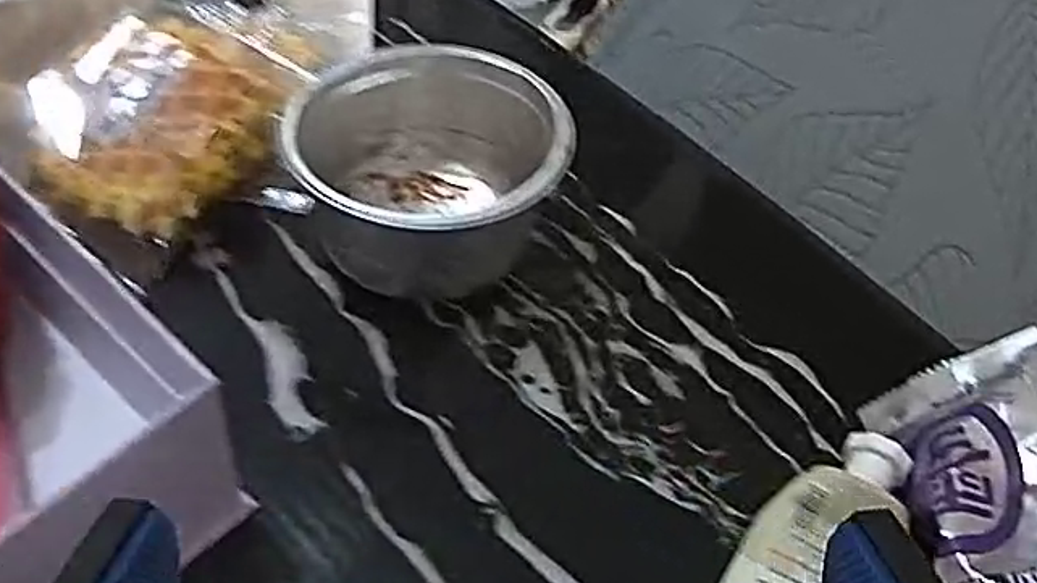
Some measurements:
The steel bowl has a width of 10 cm.
